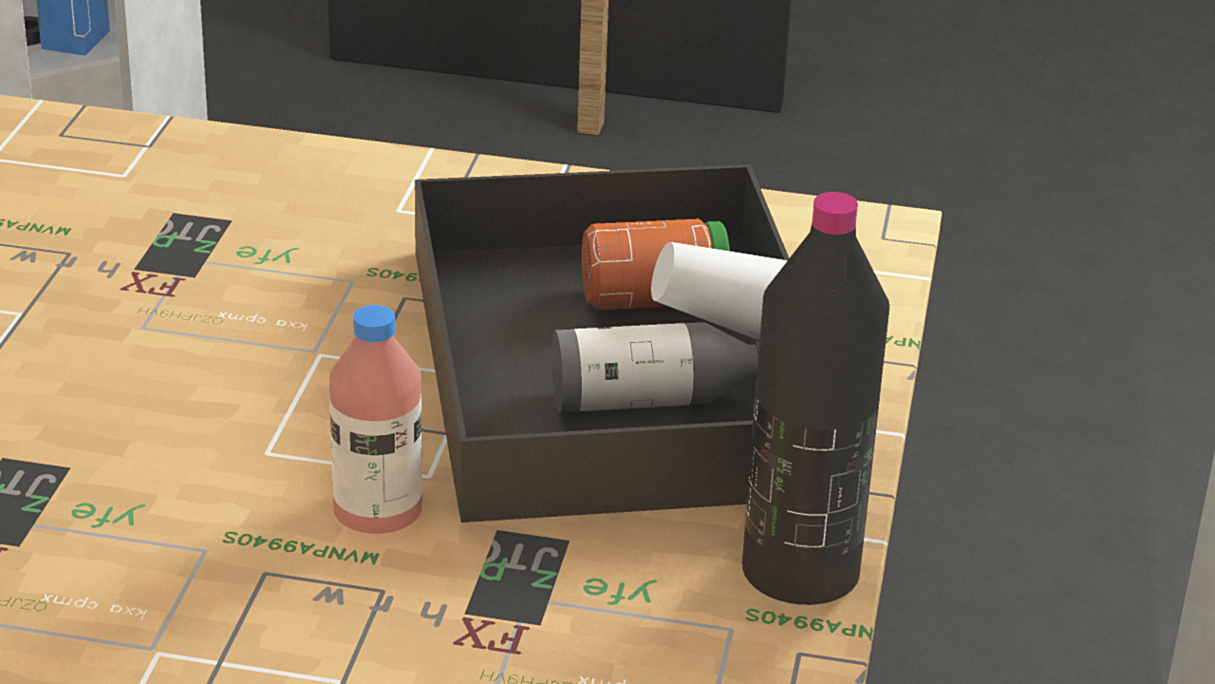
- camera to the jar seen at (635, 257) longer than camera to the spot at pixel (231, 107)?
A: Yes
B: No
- B
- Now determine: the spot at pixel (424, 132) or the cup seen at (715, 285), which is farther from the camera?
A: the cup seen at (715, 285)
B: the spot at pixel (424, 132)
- B
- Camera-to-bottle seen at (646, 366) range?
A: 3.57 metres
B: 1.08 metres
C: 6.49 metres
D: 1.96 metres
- D
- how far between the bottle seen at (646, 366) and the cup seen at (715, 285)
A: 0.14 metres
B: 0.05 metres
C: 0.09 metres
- C
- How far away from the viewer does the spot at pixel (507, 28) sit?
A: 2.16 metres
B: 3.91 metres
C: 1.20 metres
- B
